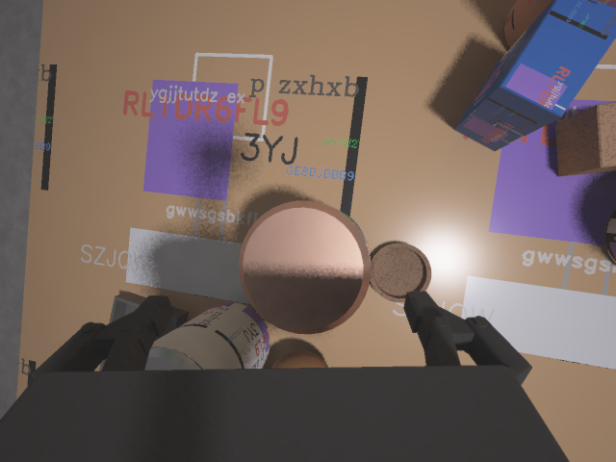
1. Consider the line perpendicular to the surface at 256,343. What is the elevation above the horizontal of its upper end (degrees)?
0 degrees
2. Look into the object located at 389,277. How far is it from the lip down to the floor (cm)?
0.7 cm
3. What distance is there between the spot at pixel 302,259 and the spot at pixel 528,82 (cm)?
15.7 cm
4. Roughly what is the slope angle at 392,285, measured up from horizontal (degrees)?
0 degrees
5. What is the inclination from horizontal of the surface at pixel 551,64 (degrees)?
0 degrees
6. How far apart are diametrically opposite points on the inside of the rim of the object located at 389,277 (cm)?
4.3 cm
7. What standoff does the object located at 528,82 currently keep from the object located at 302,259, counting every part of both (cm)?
11.0 cm
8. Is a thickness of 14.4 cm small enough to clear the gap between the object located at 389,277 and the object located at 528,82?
no
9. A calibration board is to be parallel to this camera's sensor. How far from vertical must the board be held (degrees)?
80 degrees
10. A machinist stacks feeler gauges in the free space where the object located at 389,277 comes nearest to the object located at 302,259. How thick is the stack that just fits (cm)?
0.4 cm
